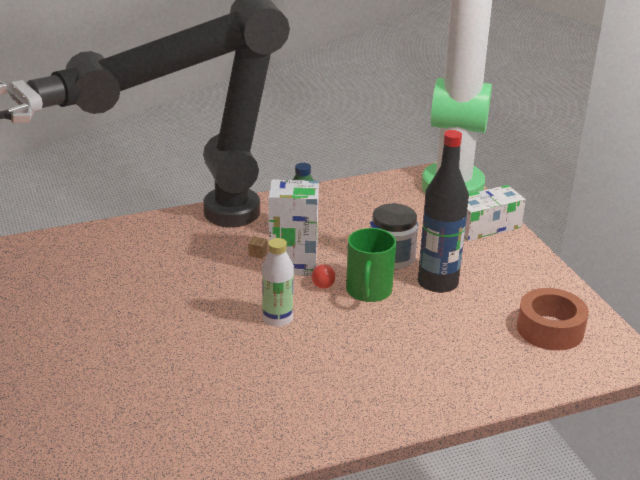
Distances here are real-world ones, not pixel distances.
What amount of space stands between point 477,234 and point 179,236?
581 mm

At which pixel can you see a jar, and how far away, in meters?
(399, 229), 1.869 meters

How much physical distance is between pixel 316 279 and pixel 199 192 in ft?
6.67

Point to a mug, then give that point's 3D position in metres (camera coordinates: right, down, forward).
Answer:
(370, 268), at (0.088, 0.050, 1.792)

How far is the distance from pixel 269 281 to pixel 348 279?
0.18m

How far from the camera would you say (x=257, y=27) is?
1.83 meters

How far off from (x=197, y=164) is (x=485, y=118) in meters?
2.12

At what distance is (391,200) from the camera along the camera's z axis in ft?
7.00

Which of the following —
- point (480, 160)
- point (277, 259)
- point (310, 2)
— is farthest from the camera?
point (310, 2)

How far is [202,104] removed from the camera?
4.45m

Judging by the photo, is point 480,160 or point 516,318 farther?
point 480,160

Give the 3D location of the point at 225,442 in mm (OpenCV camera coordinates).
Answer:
(-140, 300, 1524)

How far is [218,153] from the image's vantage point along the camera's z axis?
1974 millimetres

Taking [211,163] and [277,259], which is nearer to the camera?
[277,259]

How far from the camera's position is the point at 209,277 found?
188.4 centimetres

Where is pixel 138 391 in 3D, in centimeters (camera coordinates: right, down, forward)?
(-28.5, 23.8, 161.5)

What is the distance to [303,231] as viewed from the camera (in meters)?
1.84

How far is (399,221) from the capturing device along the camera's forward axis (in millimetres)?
1877

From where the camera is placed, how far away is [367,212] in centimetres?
209.2
